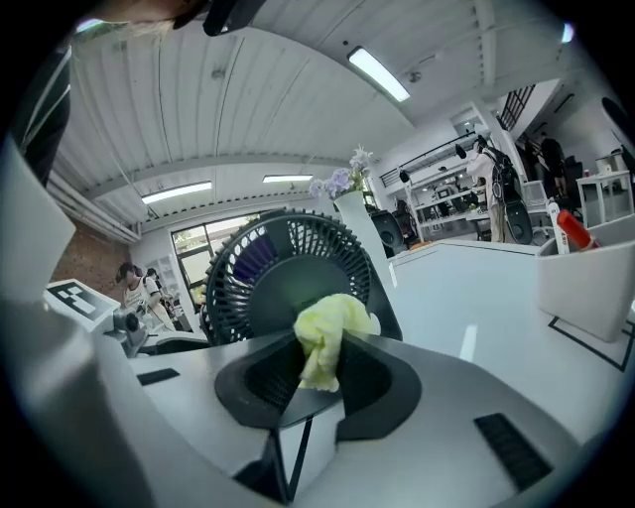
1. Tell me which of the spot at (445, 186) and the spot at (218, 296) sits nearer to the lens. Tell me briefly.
The spot at (218, 296), by the look of it.
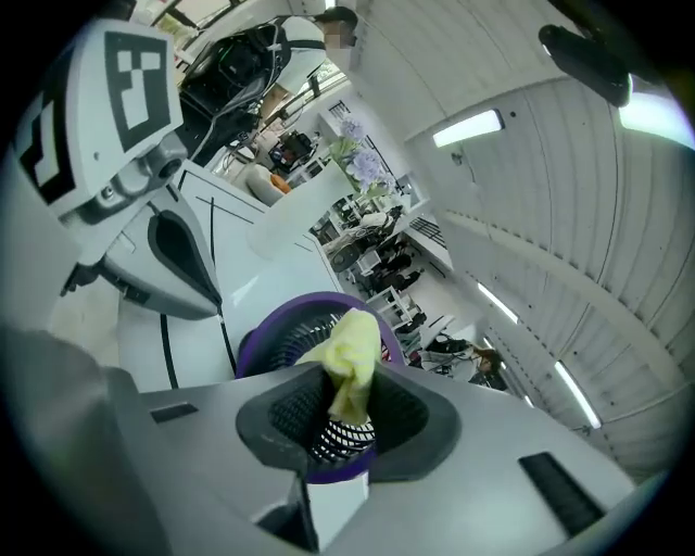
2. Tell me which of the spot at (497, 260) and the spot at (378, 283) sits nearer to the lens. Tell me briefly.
The spot at (497, 260), by the look of it.
